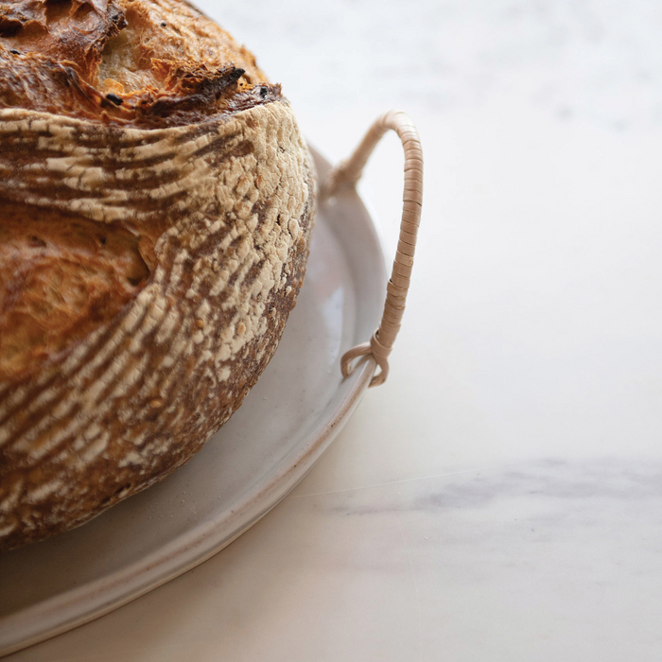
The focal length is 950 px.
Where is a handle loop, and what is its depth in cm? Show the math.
Location: (406, 234)
Edge pixels: (381, 383), (391, 111)
Apparent span = sqrt((391 - 381)**2 + (383 - 111)**2) = 272 px
True span ~ 9.0 cm
Distance from the camera = focal length * true span / apparent span = 950 * 9.0 / 272 = 31.4 cm
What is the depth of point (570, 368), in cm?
37.7
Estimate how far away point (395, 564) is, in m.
0.310
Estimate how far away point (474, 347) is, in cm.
38.2
